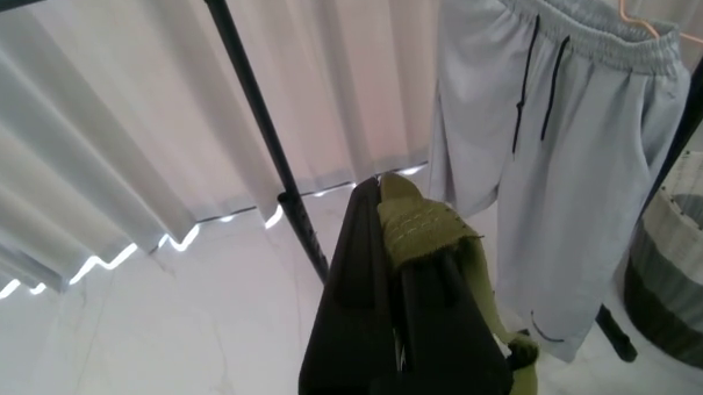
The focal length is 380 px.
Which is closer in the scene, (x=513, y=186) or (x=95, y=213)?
(x=513, y=186)

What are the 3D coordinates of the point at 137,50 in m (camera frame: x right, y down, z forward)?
(-0.602, -0.415, 1.049)

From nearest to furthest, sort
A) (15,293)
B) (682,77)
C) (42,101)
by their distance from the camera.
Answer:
1. (682,77)
2. (42,101)
3. (15,293)

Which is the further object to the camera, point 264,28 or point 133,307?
point 133,307

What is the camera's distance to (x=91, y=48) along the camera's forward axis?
1030mm

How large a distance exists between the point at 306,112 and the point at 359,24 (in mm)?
354

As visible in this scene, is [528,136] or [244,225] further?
[244,225]

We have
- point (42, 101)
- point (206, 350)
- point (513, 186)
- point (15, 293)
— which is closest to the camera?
point (513, 186)

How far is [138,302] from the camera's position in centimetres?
143.4

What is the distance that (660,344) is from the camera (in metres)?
1.012

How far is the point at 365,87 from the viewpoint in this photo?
1.298 meters

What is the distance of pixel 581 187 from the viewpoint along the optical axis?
53.2 centimetres

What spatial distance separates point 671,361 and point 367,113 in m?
1.164

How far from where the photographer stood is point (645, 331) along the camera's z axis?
3.394 ft

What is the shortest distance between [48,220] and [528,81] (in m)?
1.649

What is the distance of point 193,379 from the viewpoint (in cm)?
121.6

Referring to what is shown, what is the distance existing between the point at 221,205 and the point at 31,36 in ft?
2.725

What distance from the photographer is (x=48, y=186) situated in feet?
4.183

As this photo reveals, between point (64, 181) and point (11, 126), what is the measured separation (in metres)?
0.239

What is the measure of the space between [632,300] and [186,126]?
147.2 centimetres

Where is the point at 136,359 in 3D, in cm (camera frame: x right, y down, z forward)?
(-74.9, 56.6, 128.9)

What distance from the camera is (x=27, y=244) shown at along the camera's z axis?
1.398 metres

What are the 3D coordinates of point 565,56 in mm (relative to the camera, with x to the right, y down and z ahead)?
(265, -175, 465)
